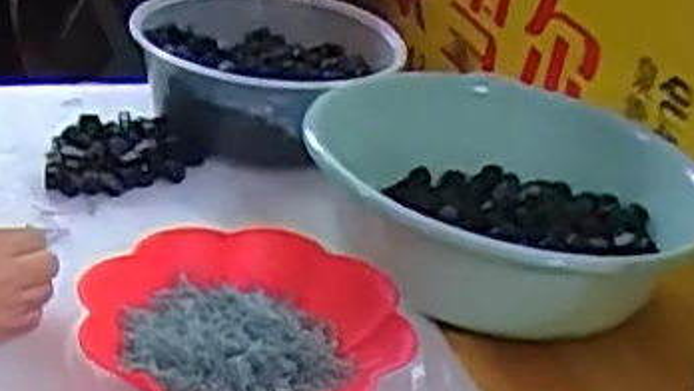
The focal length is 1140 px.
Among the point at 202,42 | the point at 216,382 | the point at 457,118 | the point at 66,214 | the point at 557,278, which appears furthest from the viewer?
the point at 202,42

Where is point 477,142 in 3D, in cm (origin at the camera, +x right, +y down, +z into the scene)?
(10.7, -4.3, 95.3)

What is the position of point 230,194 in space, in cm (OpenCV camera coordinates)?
(-9.2, -0.1, 89.6)

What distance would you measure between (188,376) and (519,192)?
1.174ft

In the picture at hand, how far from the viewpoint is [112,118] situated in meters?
0.954

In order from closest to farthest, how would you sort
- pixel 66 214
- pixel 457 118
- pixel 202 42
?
pixel 66 214, pixel 457 118, pixel 202 42

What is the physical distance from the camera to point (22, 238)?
2.351 feet

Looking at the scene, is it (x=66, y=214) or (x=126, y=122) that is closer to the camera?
(x=66, y=214)

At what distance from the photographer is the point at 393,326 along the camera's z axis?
717mm

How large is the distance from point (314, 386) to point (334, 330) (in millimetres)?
58

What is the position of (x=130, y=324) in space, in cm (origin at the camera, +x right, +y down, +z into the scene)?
(-13.2, 7.9, 69.2)

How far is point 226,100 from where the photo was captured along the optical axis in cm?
90.5

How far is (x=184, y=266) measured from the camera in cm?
76.5

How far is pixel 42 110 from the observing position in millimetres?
955

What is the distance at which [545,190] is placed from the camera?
0.913m

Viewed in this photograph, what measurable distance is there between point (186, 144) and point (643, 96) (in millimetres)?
372

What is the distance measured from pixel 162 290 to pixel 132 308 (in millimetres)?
24

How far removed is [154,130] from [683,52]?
0.566 meters

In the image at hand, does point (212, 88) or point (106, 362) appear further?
point (212, 88)

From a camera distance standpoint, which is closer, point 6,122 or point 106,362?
point 106,362

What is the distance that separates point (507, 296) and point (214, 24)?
42.6cm

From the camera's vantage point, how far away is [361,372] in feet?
2.309

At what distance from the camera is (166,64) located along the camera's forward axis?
93.4cm
